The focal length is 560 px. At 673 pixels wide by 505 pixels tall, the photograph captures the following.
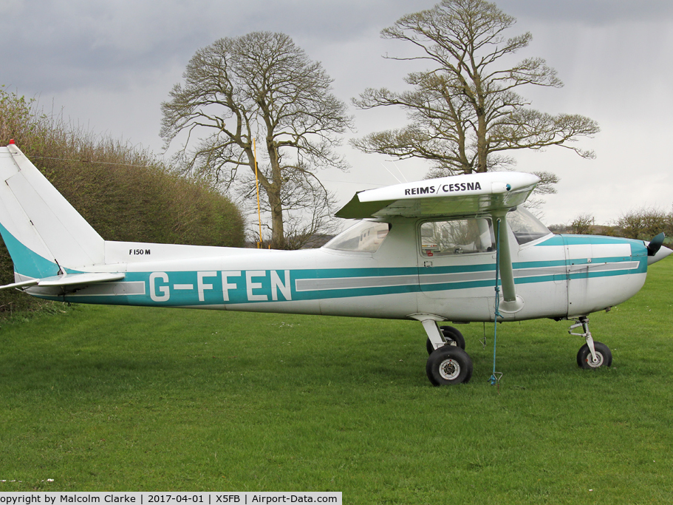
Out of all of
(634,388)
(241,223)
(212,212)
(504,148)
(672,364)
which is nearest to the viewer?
(634,388)

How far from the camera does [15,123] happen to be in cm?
1285

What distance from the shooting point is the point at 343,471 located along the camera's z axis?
4.46 metres

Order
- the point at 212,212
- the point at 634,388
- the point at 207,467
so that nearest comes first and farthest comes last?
the point at 207,467, the point at 634,388, the point at 212,212

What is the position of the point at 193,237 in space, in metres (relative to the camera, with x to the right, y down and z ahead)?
(-6.52, -0.67, 25.23)

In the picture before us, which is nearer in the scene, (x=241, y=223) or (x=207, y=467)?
(x=207, y=467)

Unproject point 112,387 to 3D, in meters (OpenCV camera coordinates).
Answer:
(-2.90, 1.75, 7.12)

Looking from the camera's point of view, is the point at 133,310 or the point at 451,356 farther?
the point at 133,310

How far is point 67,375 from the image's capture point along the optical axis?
7826 mm

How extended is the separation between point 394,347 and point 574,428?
184 inches

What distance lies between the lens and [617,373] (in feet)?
24.3

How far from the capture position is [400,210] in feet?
22.2

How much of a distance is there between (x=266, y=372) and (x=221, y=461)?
3356 millimetres

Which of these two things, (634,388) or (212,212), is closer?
(634,388)

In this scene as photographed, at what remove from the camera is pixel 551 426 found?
5.41 metres

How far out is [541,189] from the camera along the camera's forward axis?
22496 mm

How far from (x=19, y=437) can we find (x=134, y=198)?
14.8 metres

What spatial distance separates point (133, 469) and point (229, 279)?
10.3 ft

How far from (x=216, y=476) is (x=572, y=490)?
2697 mm

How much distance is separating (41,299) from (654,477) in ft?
44.8

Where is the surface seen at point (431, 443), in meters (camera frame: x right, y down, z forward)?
(0.86, 1.72, 5.04)

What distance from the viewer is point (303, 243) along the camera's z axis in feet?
86.4

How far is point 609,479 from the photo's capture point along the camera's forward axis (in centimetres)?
430
